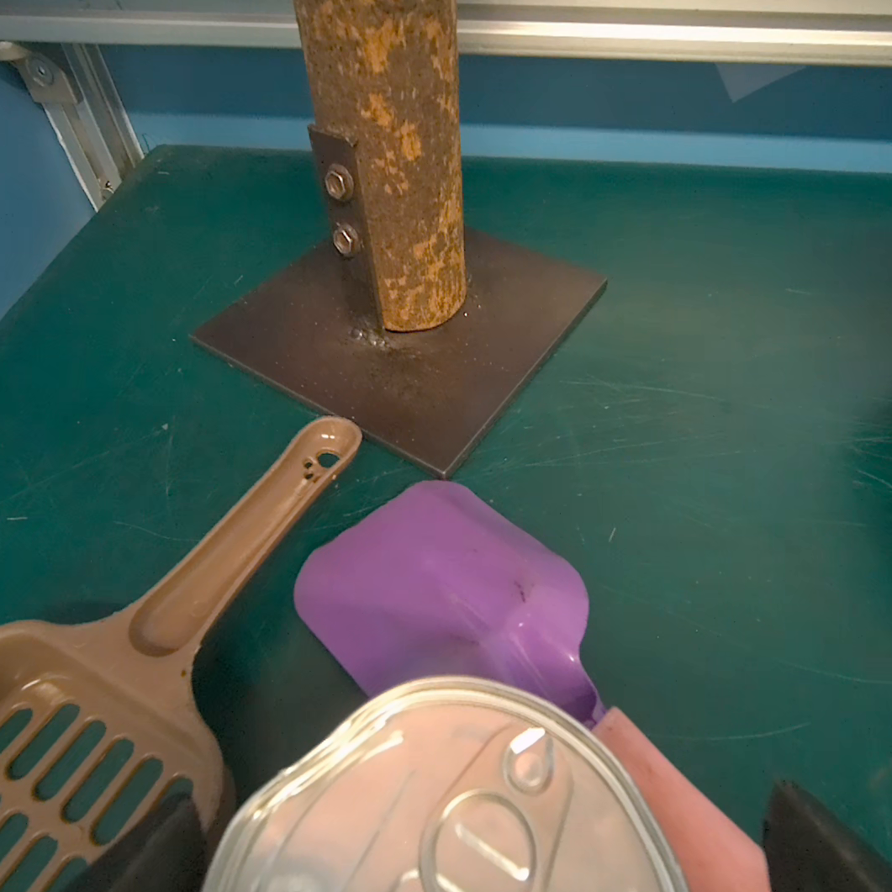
Getting the fingertips onto the pink handle seen at x=687, y=803 requires moving 4.4 cm to the right, 2.6 cm down and 1.5 cm forward.
Right now, the brown slotted scoop seen at x=30, y=717 is 13.5 cm from the gripper tips.
Before approaching the dark square plate seen at x=408, y=349, the arm must first move 3.1 cm to the left and 2.1 cm up.
The purple spatula seen at x=441, y=585 sits 6.5 cm from the gripper's fingertips.
The forward offset of the dark square plate seen at x=408, y=349 from the gripper's fingertips along the tool axis is 17.6 cm.
